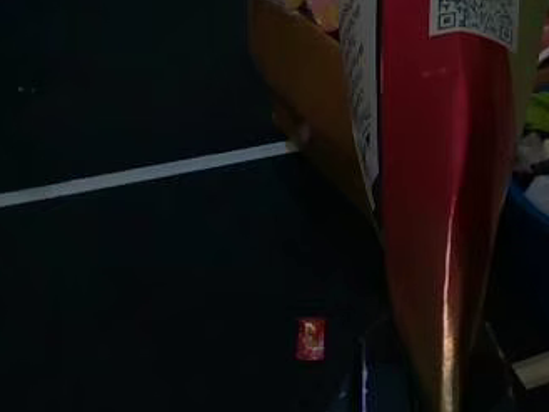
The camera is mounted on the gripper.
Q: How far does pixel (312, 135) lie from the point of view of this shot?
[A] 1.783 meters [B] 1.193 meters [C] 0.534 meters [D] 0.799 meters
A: B
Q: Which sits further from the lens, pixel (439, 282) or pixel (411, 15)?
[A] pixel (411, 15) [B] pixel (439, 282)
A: A
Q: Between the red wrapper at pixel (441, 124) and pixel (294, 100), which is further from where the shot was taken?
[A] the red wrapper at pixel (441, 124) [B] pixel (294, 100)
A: B
